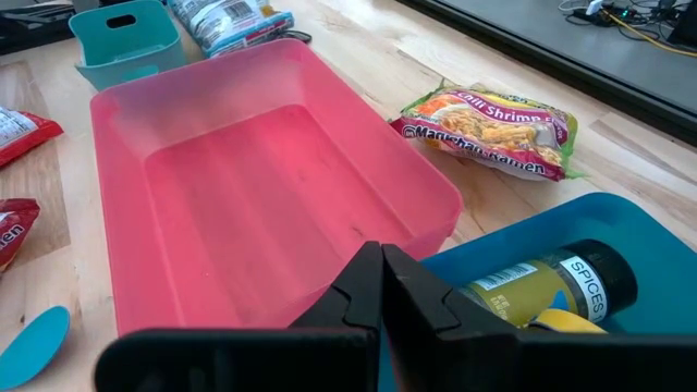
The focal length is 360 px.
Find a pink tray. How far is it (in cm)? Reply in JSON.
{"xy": [273, 185], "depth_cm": 30.8}
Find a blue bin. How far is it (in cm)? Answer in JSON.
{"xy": [610, 222], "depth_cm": 20.4}
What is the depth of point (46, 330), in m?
0.218
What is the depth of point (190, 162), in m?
0.331
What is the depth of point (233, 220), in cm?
28.5
